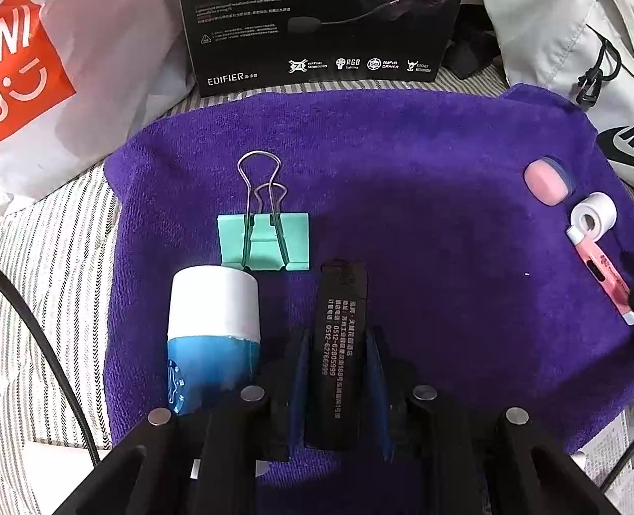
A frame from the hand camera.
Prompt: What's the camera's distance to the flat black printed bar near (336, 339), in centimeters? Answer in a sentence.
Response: In camera coordinates, the flat black printed bar near (336, 339) has a depth of 11.5cm.

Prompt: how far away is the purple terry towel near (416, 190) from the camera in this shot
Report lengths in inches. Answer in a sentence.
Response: The camera is separated from the purple terry towel near (416, 190) by 6.5in.

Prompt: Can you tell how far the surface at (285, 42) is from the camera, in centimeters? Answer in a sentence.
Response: Measured from the camera, the surface at (285, 42) is 18.3cm away.

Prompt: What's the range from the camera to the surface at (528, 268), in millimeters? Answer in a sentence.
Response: The distance from the camera to the surface at (528, 268) is 144mm.

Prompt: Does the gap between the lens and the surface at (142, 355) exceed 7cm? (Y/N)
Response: Y

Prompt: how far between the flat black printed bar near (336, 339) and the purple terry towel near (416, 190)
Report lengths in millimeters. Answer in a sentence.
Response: The distance of the flat black printed bar near (336, 339) from the purple terry towel near (416, 190) is about 99mm.

